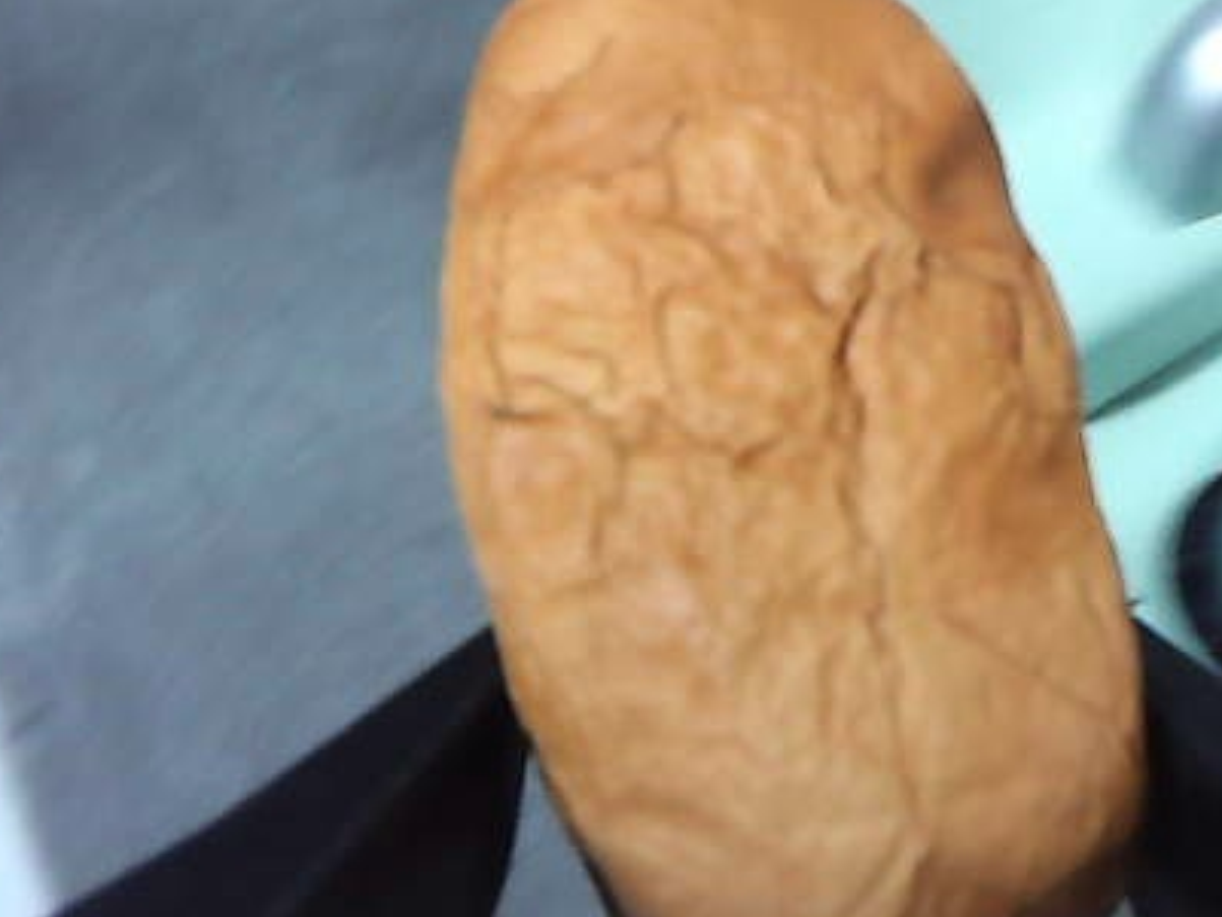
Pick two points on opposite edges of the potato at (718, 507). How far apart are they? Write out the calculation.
True size: about 4.6 cm
Endpoints: (478, 559), (1080, 431)
Size in pixels = sqrt((1080 - 478)^2 + (559 - 431)^2) = 615 px
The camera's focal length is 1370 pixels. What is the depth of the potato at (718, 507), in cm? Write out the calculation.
Distance = focal length * true size / size in pixels = 1370 * 4.6 / 615 = 10.2 cm
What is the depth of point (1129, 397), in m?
0.284
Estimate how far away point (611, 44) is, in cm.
10.8
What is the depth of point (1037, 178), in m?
0.271
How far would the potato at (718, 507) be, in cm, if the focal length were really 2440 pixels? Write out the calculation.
Distance = focal length * true size / size in pixels = 2440 * 4.6 / 615 = 18.3 cm
